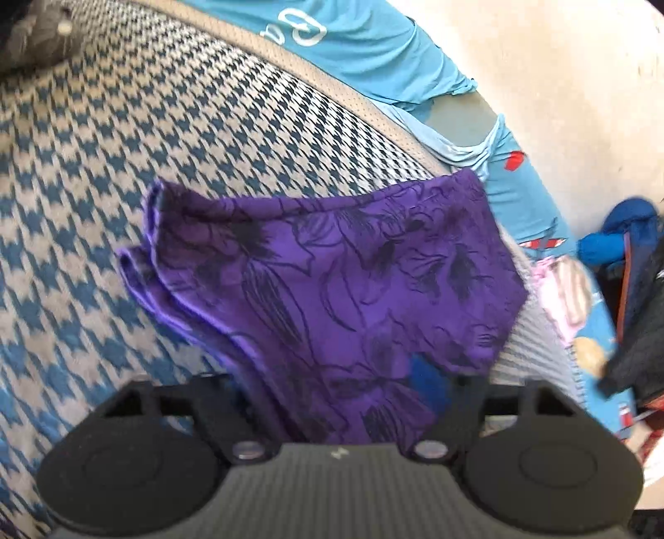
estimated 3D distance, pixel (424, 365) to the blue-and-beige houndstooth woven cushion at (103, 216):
24 centimeters
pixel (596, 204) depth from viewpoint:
72 centimeters
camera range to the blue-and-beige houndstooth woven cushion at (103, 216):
13 centimeters
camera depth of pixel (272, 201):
19 centimeters
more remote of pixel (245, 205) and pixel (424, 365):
pixel (424, 365)
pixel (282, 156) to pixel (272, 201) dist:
9 centimeters
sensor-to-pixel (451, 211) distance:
32 centimeters
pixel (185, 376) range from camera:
13 centimeters
